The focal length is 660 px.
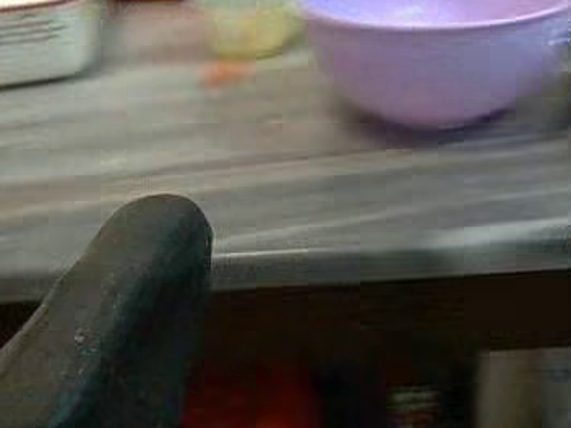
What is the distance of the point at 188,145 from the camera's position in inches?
13.75

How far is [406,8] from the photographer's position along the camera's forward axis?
1.209 feet

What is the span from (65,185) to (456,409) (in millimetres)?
808

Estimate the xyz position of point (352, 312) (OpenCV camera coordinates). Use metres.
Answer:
(0.027, 0.039, 0.263)

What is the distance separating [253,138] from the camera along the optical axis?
346mm

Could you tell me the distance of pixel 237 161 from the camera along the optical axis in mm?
326

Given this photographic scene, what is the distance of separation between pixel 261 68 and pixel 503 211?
22.3 cm

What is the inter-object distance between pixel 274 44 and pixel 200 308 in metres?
0.370

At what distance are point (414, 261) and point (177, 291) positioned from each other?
17.6 centimetres

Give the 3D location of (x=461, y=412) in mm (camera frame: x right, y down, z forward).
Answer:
(267, 302, 979)

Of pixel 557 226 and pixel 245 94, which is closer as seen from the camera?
pixel 557 226

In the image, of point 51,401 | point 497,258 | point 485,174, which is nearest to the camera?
point 51,401

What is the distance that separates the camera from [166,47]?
0.498 m

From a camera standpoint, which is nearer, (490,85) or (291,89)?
(490,85)

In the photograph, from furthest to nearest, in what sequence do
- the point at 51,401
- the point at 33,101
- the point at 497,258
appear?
the point at 33,101
the point at 497,258
the point at 51,401

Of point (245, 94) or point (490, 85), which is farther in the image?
point (245, 94)

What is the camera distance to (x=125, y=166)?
0.337 metres

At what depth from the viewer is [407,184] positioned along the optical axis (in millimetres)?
289

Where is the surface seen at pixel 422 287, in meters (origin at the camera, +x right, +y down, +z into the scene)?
(0.054, 0.029, 0.254)

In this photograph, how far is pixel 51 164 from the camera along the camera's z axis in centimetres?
34.7

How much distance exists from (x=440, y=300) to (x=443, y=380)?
29.19 inches

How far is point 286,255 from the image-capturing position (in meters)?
0.256

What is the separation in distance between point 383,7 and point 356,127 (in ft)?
0.249
